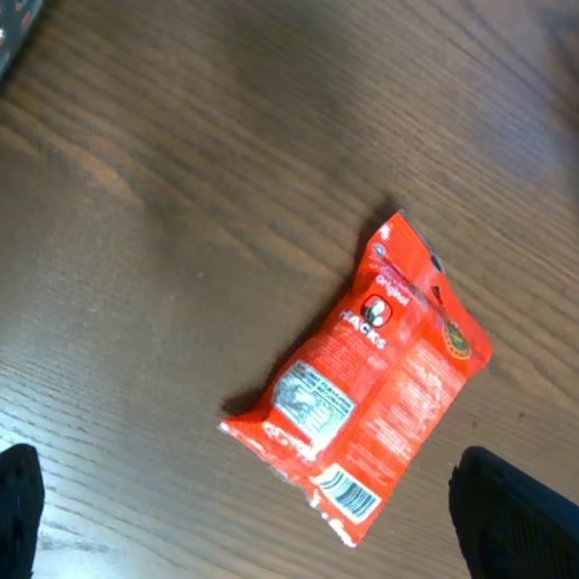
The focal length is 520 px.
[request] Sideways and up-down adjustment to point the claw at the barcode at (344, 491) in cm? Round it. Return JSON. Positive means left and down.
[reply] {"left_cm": -6, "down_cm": 16}
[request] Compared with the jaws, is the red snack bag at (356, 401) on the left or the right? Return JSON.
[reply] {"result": "right"}
